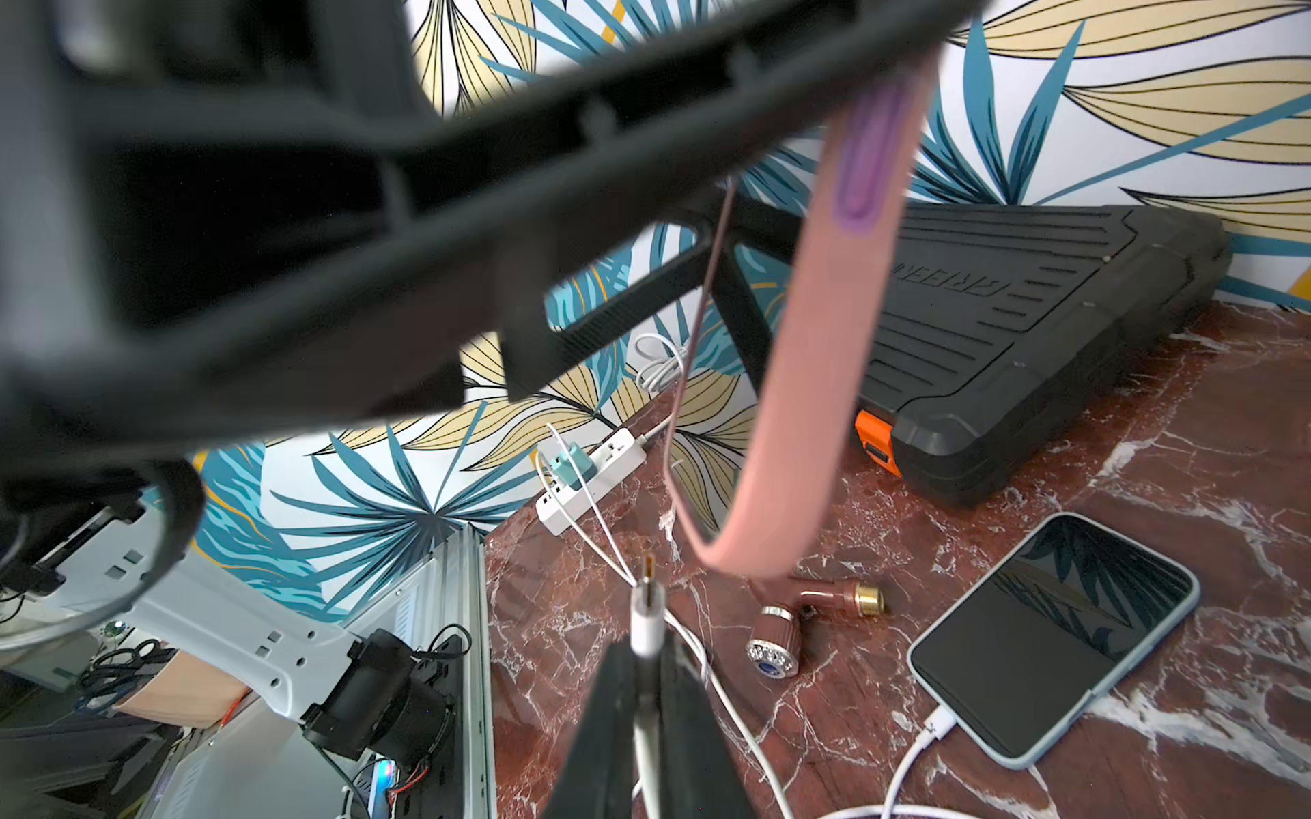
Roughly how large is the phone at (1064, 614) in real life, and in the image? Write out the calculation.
Physical size ≈ 15.1 cm
Edges: (957, 718), (1139, 543)
Apparent size = √((1139 - 957)² + (718 - 543)²) = 252 px
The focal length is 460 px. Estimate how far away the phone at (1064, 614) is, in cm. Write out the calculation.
Depth = focal length × physical size / apparent size = 460 × 15.1 / 252 = 27.6 cm
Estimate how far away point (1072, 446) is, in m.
0.35
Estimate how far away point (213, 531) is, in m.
0.64
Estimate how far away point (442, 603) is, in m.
0.64
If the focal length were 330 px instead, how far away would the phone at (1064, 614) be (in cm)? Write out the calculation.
Depth = focal length × physical size / apparent size = 330 × 15.1 / 252 = 19.8 cm
